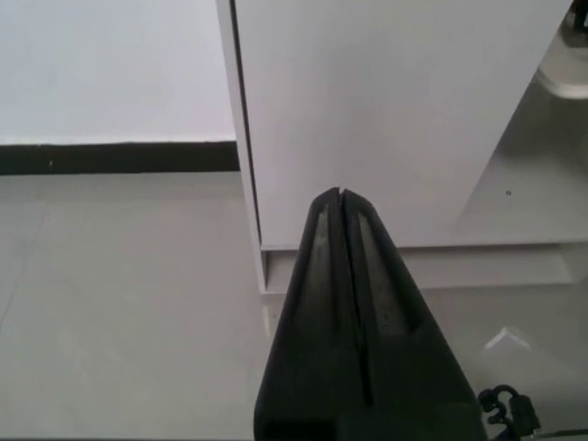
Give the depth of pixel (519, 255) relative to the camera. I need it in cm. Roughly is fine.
Looks like 62 cm.
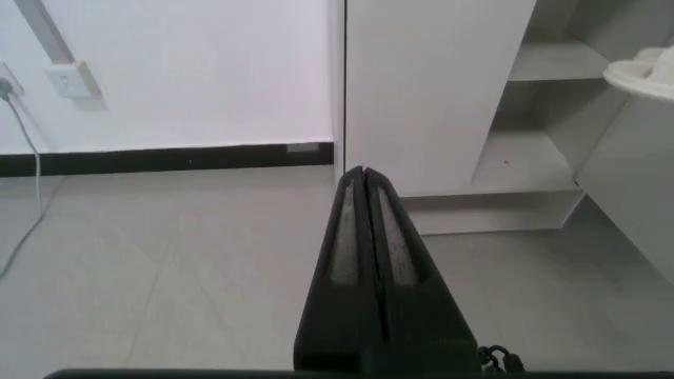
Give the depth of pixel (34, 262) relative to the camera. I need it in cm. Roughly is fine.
Looks like 68 cm.
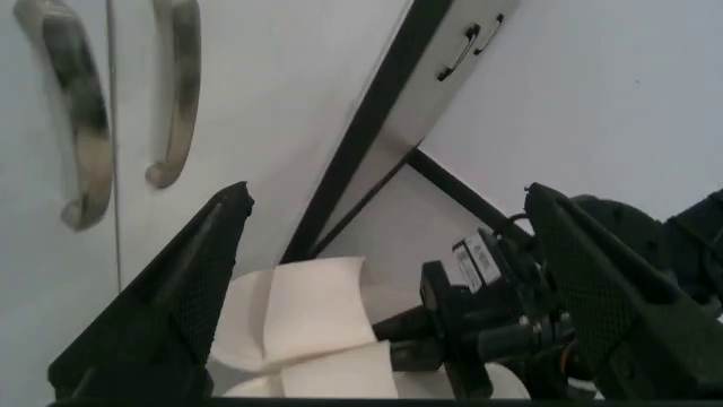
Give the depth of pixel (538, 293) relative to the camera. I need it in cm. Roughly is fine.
Looks like 25 cm.
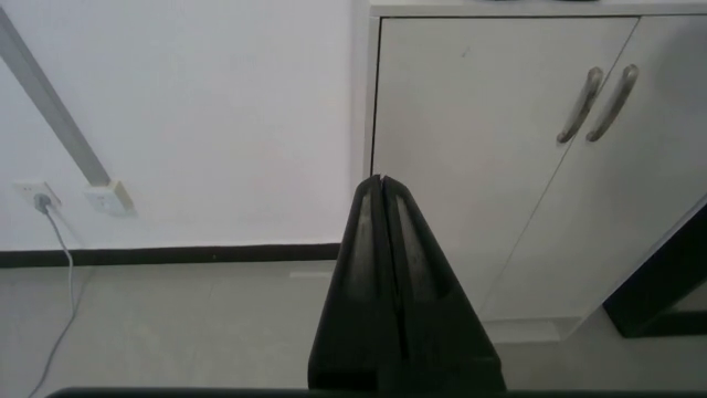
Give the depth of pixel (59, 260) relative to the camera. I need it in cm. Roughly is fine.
Looks like 90 cm.
